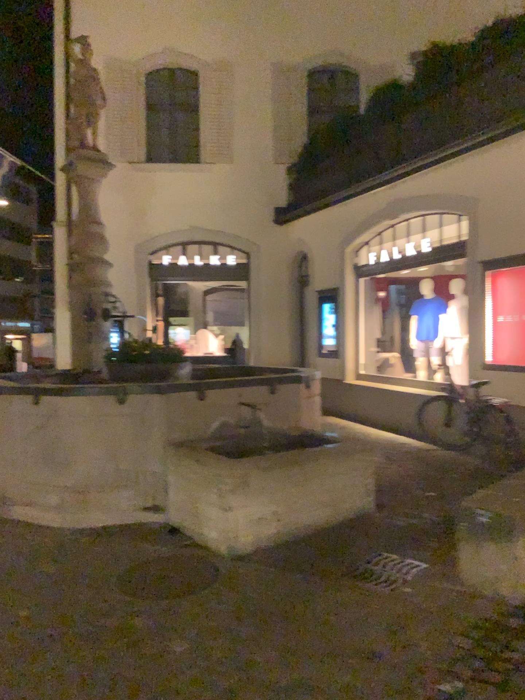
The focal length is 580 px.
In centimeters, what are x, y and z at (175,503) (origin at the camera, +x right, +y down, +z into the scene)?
(-63, 118, 429)

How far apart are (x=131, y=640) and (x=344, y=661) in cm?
106

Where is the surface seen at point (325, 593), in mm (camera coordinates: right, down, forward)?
(370, 1449, 3375)

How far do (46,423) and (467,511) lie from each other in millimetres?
3186

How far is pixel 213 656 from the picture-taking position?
2773 mm

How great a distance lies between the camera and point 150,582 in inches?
140

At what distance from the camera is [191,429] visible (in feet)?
16.1

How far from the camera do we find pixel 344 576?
359 cm

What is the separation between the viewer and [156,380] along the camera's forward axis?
4.77 meters

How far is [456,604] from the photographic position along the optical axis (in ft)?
10.4

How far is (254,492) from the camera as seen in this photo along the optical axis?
4020 millimetres

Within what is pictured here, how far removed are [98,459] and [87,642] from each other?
1905mm

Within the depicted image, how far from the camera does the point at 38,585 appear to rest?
3.57 metres

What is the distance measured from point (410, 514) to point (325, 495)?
713 millimetres

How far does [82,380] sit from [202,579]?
1.94 metres

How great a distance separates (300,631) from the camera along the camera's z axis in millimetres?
2965

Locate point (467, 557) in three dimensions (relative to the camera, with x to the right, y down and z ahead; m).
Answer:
(1.33, 1.39, 3.76)
